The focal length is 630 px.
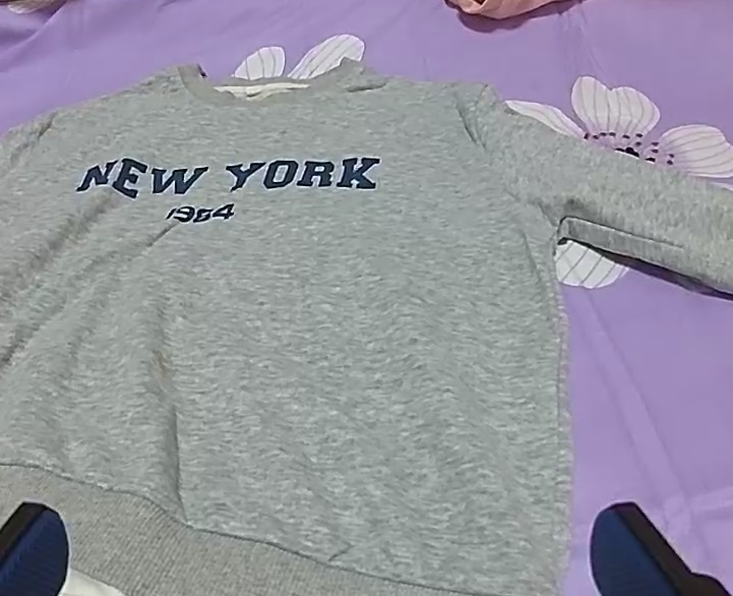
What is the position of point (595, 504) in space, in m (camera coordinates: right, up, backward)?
(0.095, -0.084, -0.236)

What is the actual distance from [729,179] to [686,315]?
17.6 centimetres

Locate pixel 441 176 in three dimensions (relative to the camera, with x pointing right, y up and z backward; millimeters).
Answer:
(50, 81, -409)

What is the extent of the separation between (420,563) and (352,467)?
52mm

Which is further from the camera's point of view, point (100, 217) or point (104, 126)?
point (104, 126)

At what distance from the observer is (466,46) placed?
1.784ft

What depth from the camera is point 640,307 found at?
1.055 feet

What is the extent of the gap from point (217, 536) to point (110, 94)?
18.79 inches

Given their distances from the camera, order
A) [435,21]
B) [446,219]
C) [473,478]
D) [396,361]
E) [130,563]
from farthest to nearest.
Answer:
[435,21] > [446,219] > [396,361] > [473,478] > [130,563]

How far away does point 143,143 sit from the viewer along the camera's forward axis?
44.8cm

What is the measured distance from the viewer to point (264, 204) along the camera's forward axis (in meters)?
0.40

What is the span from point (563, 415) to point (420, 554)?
91 mm

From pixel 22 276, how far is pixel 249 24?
370 millimetres

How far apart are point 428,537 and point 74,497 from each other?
5.61 inches

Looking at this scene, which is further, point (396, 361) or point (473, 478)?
point (396, 361)

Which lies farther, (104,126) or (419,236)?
(104,126)

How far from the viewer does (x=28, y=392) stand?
27.6 centimetres

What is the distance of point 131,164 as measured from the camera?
433 mm

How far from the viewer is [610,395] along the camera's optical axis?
0.28m

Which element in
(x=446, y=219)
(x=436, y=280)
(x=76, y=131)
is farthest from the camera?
(x=76, y=131)

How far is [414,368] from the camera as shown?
0.29 meters

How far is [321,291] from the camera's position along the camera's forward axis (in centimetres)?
33.2

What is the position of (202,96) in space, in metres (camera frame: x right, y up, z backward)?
(-0.140, 0.176, -0.511)
